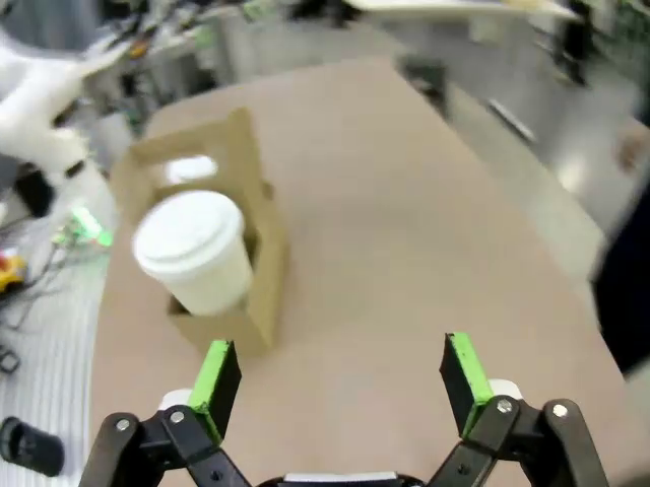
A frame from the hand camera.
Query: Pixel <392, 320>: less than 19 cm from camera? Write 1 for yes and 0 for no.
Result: 0
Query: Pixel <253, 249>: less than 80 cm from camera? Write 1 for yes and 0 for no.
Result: 1
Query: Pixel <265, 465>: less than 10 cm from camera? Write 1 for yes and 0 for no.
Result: 0
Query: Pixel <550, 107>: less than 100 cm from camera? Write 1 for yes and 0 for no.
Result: 0
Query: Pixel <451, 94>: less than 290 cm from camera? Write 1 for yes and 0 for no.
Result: 1
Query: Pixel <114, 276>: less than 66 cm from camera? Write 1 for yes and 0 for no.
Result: 1
